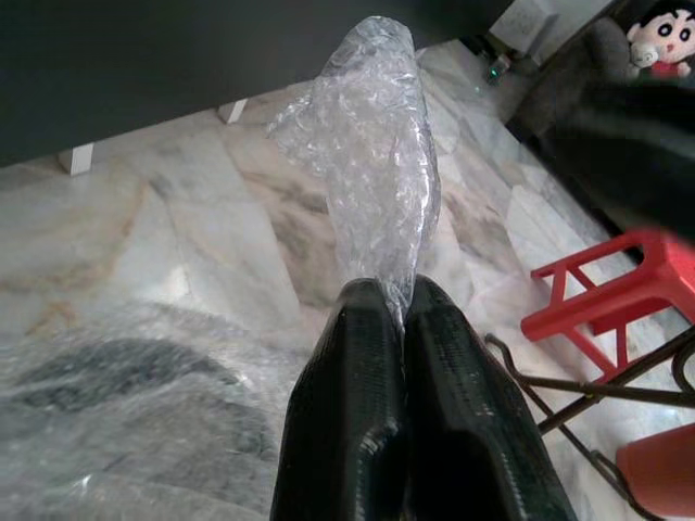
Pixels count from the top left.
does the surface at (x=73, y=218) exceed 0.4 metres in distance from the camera yes
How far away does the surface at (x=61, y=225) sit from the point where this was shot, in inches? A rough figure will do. 32 inches
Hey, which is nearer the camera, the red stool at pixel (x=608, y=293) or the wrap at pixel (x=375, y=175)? the wrap
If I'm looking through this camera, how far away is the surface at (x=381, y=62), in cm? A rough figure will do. 13 centimetres
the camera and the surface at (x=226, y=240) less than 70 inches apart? yes
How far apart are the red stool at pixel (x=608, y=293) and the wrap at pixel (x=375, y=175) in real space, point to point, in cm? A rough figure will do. 118 centimetres
